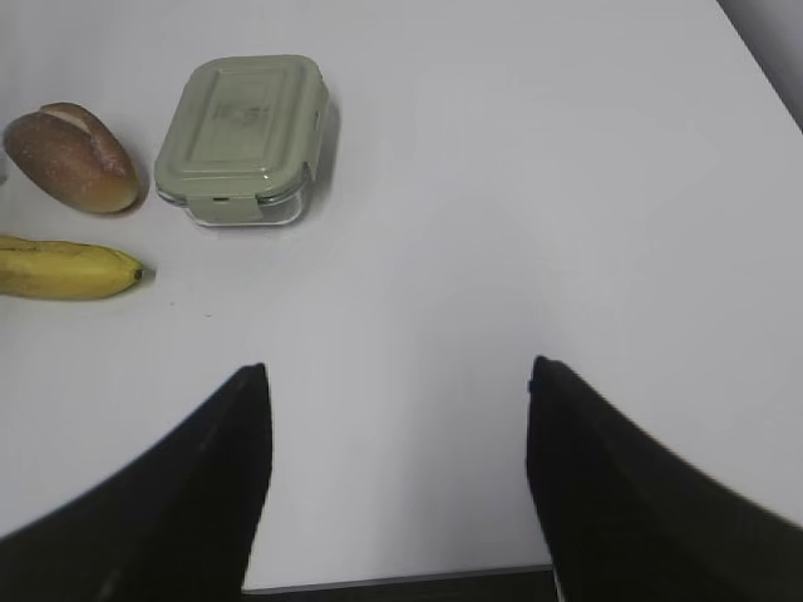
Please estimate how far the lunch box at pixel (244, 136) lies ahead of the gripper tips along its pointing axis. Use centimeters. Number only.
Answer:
32.2
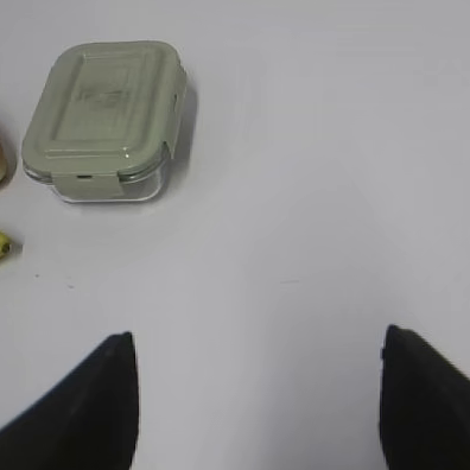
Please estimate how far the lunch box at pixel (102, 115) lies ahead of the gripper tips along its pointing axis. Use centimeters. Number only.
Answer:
32.4
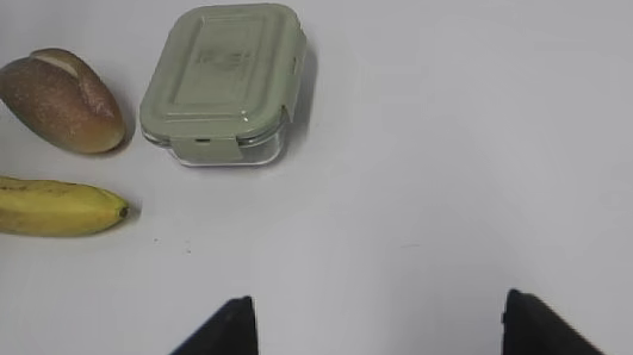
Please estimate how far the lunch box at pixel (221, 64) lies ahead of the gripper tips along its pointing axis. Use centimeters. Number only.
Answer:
33.7
